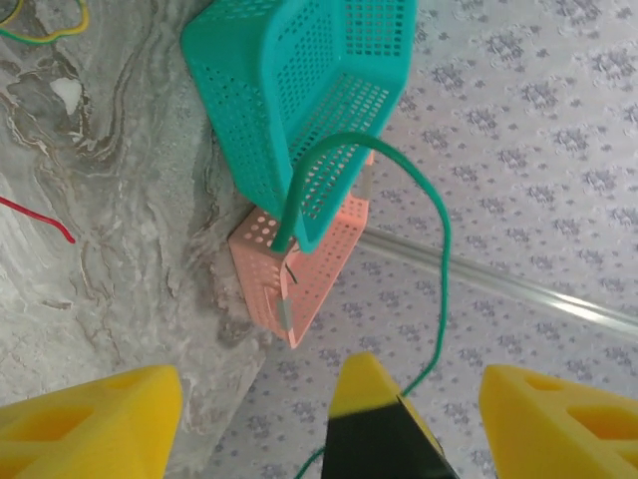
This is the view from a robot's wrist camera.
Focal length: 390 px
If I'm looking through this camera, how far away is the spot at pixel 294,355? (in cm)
About 80.2 centimetres.

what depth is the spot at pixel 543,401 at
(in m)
About 0.071 metres.

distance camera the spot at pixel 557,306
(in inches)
About 32.5 inches.

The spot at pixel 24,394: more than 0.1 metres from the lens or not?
Yes.

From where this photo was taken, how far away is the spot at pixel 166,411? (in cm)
About 8.8 centimetres.

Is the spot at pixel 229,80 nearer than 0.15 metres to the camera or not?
No.

